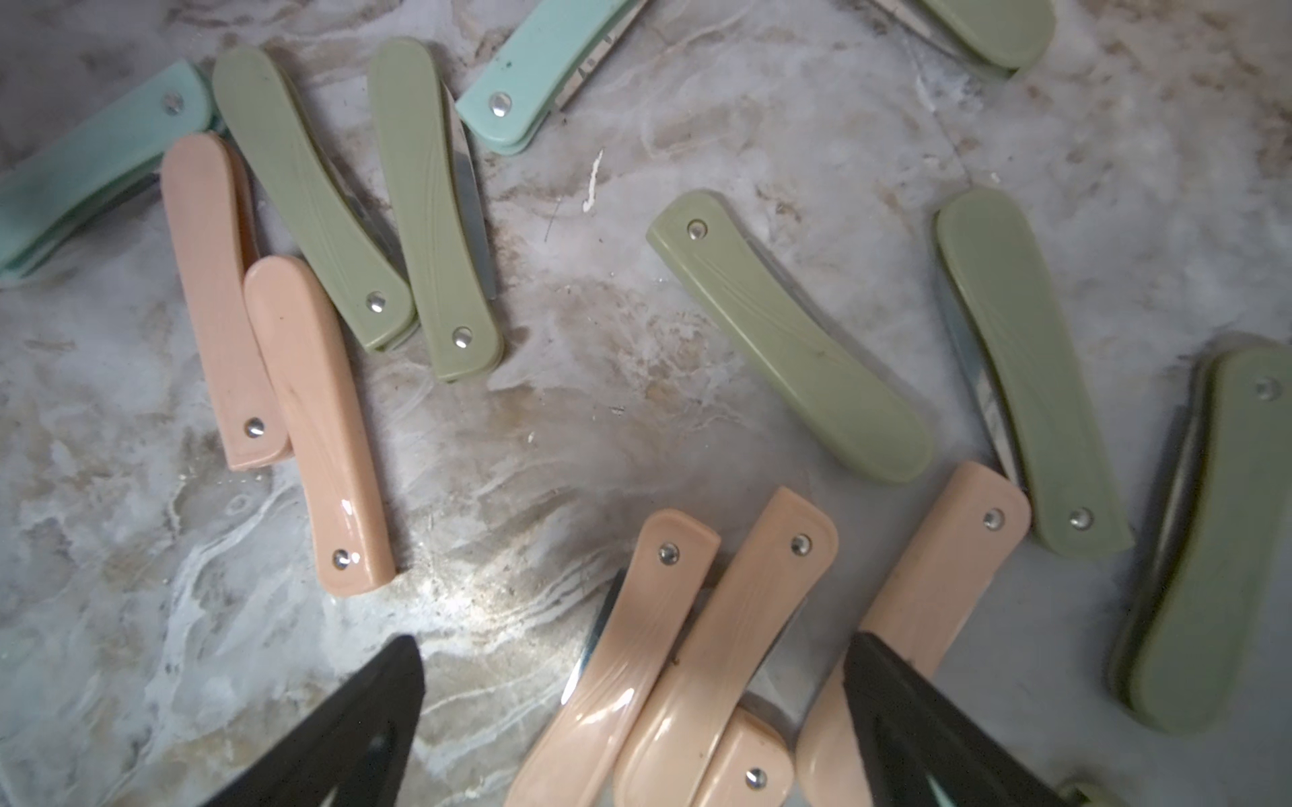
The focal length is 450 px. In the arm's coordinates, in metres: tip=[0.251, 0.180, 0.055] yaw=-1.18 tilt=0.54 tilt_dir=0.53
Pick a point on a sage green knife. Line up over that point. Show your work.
Sage green knife: at (854, 413)
Going straight down, the gripper lands at: (648, 601)
Gap right in the image ≈ 0.056 m
Gap up in the image ≈ 0.050 m
Image right, in the arm's axes = (cos(yaw), sin(yaw)) = (cos(-1.18), sin(-1.18)) = (0.381, -0.925)
Image up, in the arm's axes = (-sin(yaw), cos(yaw)) = (0.925, 0.381)
Move = gap right * image right + gap up * image up = 0.056 * (0.381, -0.925) + 0.050 * (0.925, 0.381) = (0.068, -0.033) m
Target = tip + move = (0.251, 0.180) + (0.068, -0.033) = (0.319, 0.147) m
Distance to move = sqrt(0.068^2 + (-0.033)^2) = 0.076 m
Lined up before the move (within 0.02 m)? 0.076 >= 0.02, so no
